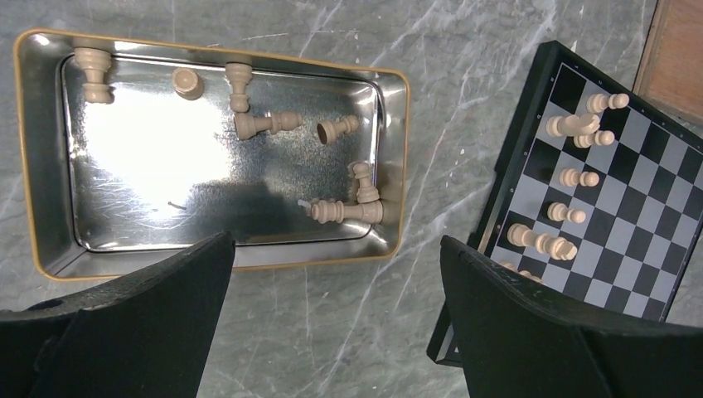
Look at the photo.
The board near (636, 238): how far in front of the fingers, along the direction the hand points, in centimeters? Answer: 11.7 centimeters
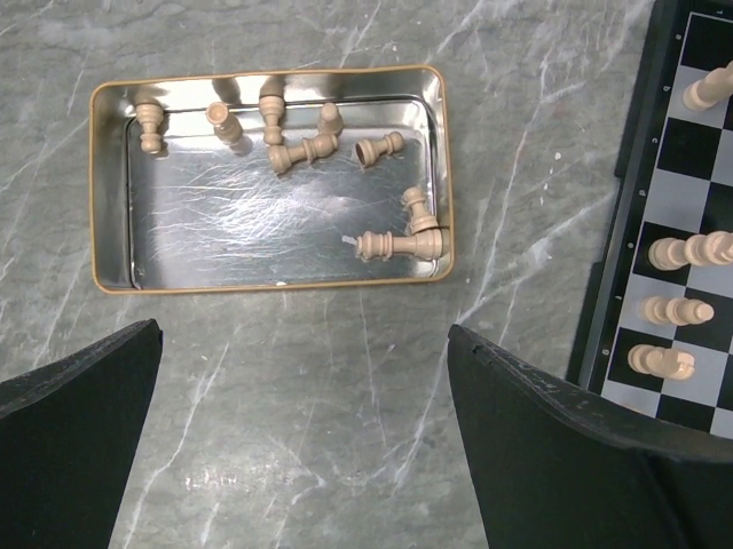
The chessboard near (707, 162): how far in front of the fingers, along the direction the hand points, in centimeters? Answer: 15.2 centimeters
